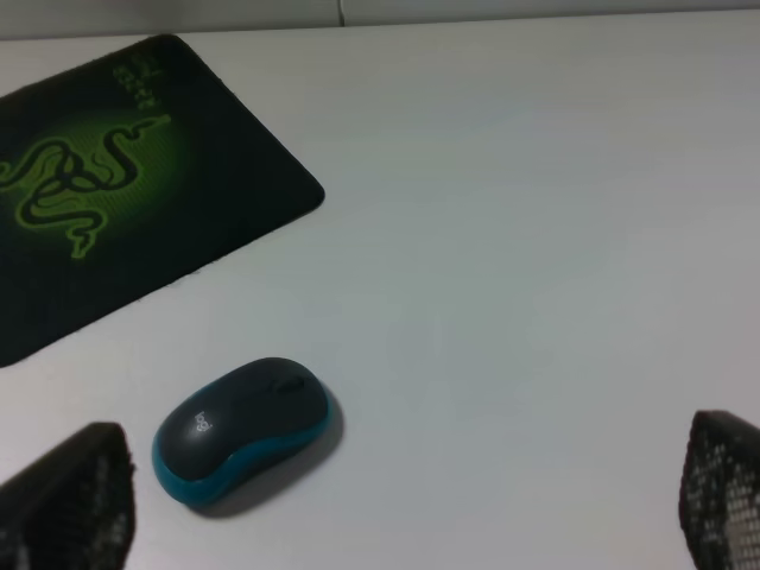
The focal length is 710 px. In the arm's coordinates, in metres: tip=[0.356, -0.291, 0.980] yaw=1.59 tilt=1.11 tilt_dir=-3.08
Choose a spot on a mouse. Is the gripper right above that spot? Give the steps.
Mouse: pixel (244, 431)
Spot straight below the gripper: below the image
Offset right in the image ≈ -0.092 m
Offset up in the image ≈ 0.133 m
Image right, in the arm's axes = (cos(yaw), sin(yaw)) = (cos(1.59), sin(1.59)) = (-0.019, 1.000)
Image up, in the arm's axes = (-sin(yaw), cos(yaw)) = (-1.000, -0.019)
Move = offset right × image right + offset up × image up = -0.092 × (-0.019, 1.000) + 0.133 × (-1.000, -0.019) = (-0.131, -0.095) m
Goal = tip + move = (0.356, -0.291) + (-0.131, -0.095) = (0.225, -0.386) m
Length of the move = √((-0.131)² + (-0.095)²) = 0.162 m
Lined up (within 0.02 m)? 0.162 ≥ 0.02, so no
